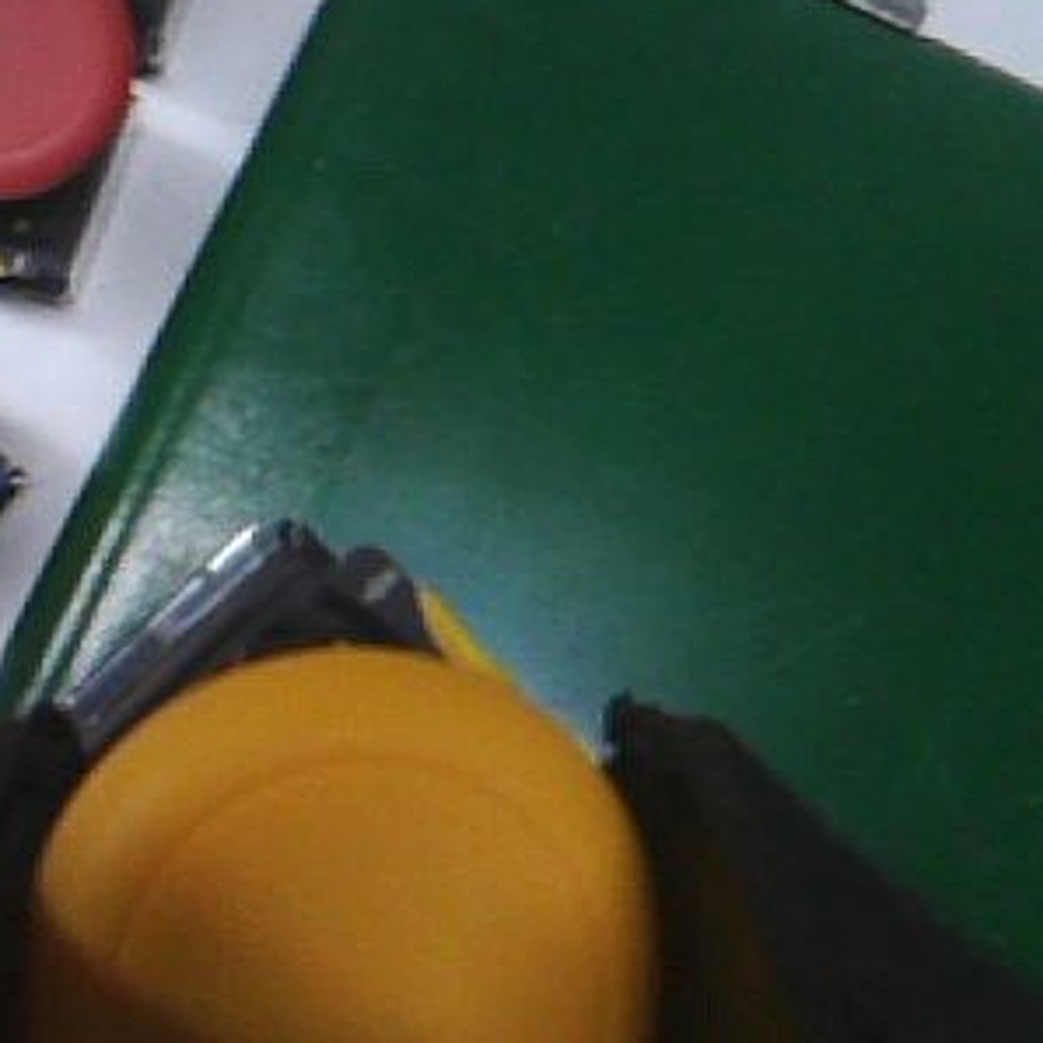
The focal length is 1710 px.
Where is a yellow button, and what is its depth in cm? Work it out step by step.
Pixel: (337, 1016)
Endpoints: (31, 968), (653, 1004)
Apparent span = √((653 - 31)² + (1004 - 968)²) = 623 px
Real span ≈ 3.8 cm
Distance from the camera = focal length · real span / apparent span = 1710 · 3.8 / 623 = 10.4 cm
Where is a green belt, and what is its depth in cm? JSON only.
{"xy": [859, 446], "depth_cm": 23.9}
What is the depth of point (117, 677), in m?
0.158
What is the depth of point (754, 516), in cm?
23.7
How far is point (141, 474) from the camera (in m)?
0.230
